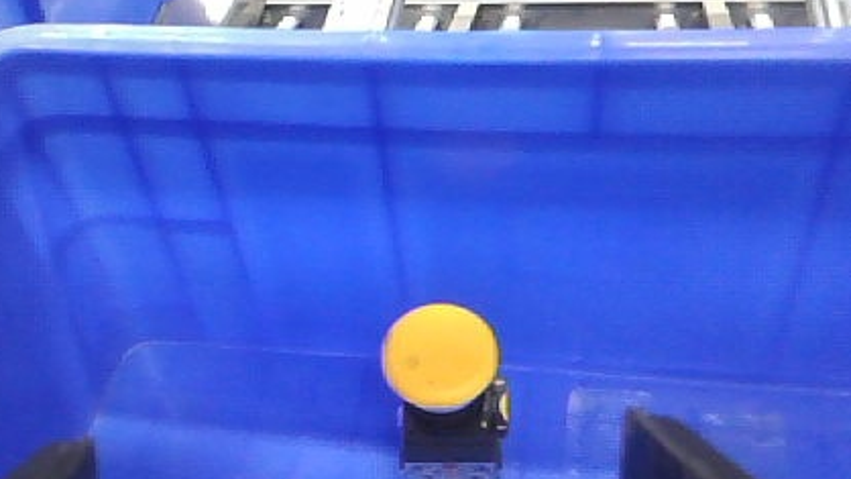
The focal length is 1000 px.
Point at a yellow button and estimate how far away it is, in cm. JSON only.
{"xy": [440, 353], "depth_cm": 32.8}
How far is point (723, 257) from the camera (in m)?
0.343
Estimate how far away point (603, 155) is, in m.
0.319
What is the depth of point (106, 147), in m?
0.362
